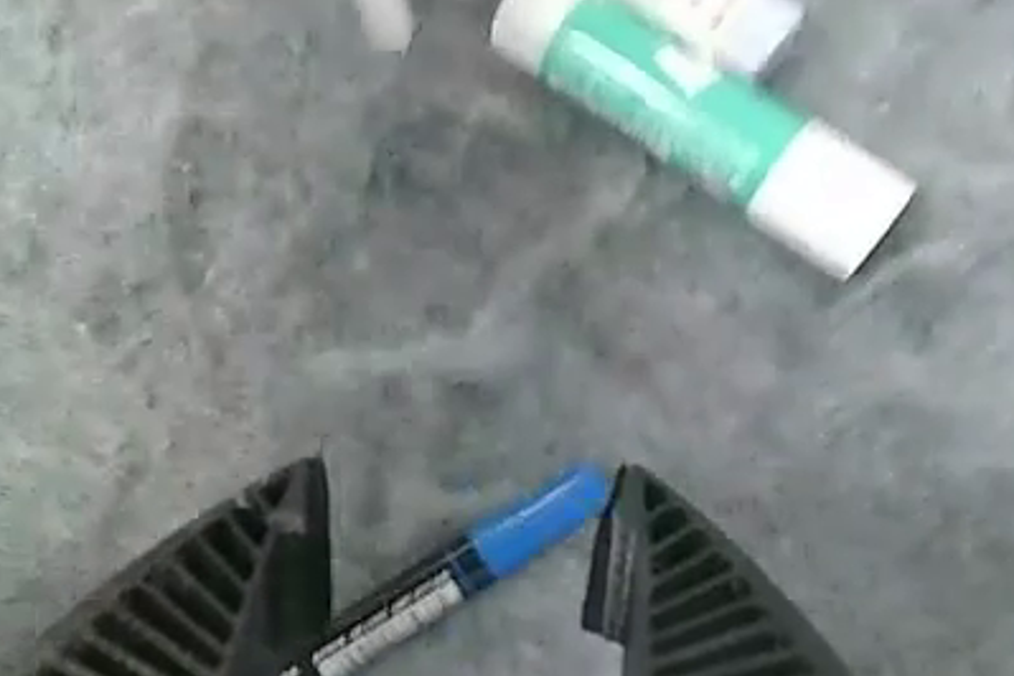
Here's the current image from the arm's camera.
[request] will need to grip the white cap at x=827, y=199, how wide is it
[reply] ~0.022 m.
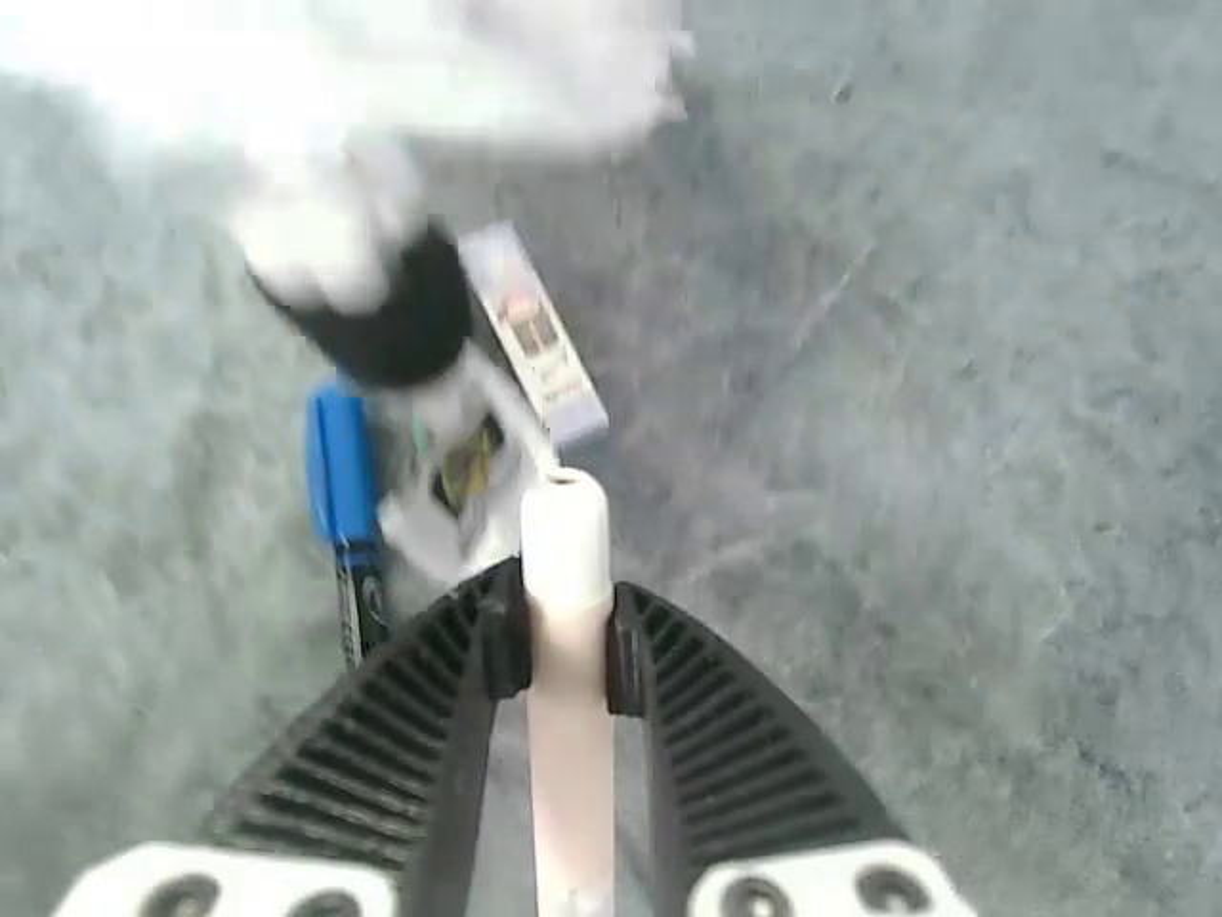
[request] will need to grip the small white eraser at x=506, y=285, how wide is it
[reply] ~0.017 m.
